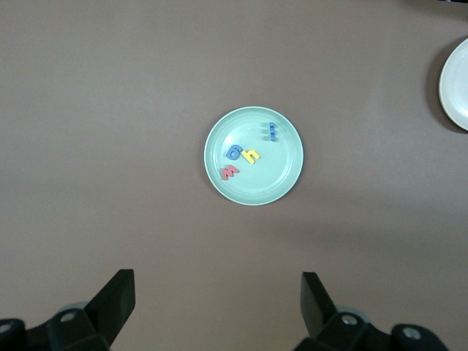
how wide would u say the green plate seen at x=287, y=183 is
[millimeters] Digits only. 201
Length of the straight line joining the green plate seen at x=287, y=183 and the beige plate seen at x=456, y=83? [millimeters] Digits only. 394
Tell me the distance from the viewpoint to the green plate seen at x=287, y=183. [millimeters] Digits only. 582
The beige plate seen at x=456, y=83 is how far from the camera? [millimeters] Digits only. 566
